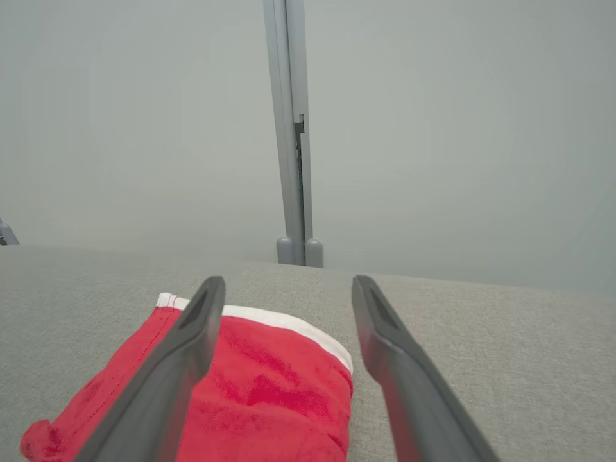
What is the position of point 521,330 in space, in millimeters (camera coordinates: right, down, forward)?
(186, 87, 280)

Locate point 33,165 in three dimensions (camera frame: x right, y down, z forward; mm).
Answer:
(-745, -180, 806)

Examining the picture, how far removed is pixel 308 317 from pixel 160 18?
621mm

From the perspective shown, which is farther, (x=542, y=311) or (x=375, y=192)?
(x=375, y=192)

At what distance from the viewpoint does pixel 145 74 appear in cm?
63.8

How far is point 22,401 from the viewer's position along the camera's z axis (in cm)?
20.9

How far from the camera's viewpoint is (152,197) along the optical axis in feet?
2.523

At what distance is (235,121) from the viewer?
0.644 metres

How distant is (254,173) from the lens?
686 mm

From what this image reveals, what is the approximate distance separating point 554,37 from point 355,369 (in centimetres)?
54.3

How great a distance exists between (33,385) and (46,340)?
0.057 meters

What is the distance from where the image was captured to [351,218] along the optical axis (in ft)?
2.233

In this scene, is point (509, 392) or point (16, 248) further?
point (16, 248)

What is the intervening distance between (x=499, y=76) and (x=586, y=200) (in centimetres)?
25.6

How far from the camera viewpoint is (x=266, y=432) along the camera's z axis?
5.86 inches

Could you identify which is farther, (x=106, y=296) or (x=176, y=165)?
(x=176, y=165)

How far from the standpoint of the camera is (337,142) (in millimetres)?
619

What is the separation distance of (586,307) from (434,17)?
0.443 metres

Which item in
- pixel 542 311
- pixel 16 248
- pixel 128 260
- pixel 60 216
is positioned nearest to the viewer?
pixel 542 311

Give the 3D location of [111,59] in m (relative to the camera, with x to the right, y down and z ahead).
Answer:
(-0.402, -0.351, 0.637)

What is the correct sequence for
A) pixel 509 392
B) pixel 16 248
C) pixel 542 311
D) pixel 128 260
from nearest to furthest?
pixel 509 392
pixel 542 311
pixel 128 260
pixel 16 248

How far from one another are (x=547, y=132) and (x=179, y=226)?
0.763 metres

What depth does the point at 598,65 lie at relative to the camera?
0.474 m
